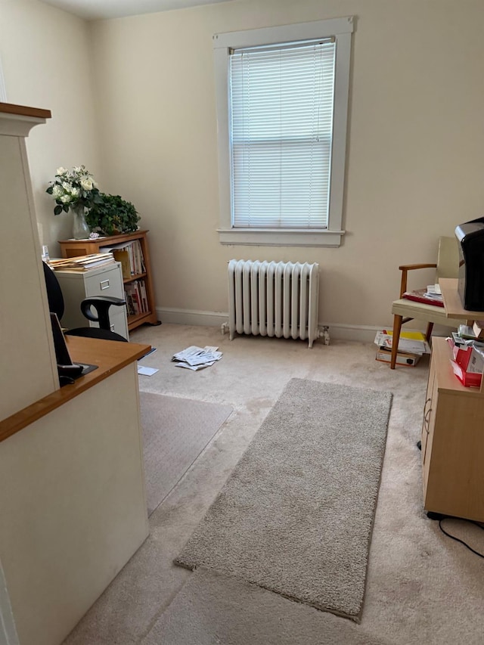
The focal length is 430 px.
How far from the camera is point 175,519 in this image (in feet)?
5.63

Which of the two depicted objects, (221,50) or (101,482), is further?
(221,50)

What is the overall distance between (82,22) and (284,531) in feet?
13.3

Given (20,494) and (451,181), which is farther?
(451,181)

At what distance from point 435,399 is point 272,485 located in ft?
2.58

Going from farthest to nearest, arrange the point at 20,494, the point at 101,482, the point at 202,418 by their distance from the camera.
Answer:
the point at 202,418
the point at 101,482
the point at 20,494

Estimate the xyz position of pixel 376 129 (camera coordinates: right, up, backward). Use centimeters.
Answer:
(99, 142, -315)

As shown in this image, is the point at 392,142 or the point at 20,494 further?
the point at 392,142

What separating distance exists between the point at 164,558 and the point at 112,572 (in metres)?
0.18

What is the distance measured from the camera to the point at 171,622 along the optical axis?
128cm

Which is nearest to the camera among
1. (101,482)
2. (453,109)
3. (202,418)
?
(101,482)

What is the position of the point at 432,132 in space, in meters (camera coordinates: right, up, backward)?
(1.36, 1.35, -3.05)

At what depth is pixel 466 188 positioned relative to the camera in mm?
3082

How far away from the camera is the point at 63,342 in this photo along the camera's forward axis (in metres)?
1.29

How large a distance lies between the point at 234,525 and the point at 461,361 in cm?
108

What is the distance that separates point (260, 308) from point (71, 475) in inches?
96.6

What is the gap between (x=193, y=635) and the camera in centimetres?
125

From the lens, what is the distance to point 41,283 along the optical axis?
1103 millimetres

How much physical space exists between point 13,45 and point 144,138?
3.67 ft

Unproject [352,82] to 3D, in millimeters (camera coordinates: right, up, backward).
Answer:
(799, 1740, -3107)

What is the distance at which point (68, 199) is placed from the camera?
3189mm

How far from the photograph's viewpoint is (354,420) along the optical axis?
94.2 inches

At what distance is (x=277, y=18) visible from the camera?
3127 millimetres
